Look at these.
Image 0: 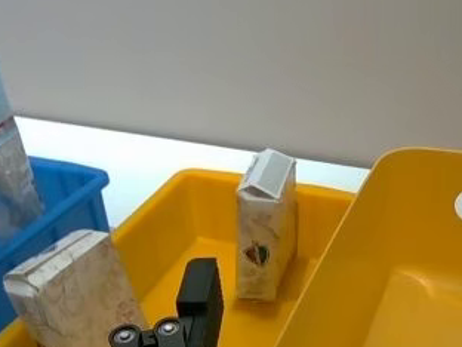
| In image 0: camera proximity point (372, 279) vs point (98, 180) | Point (372, 279). |
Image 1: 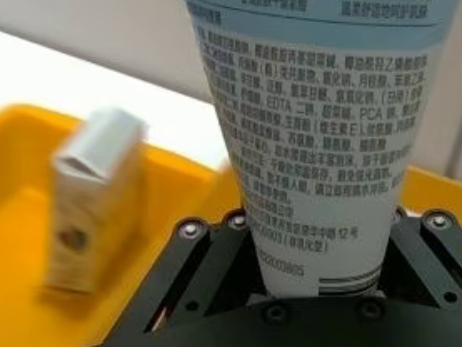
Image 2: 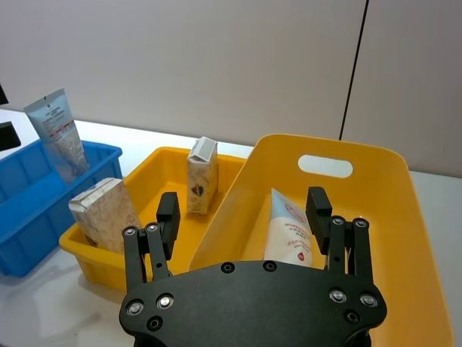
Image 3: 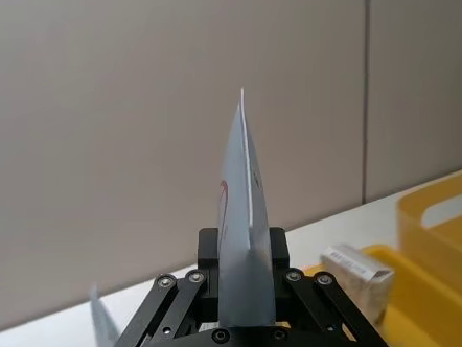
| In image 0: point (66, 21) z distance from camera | 26.8 in. |
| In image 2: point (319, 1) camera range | 16.7 in. |
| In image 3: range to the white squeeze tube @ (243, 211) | 5.9 in. |
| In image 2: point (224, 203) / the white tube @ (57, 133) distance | 10.8 in. |
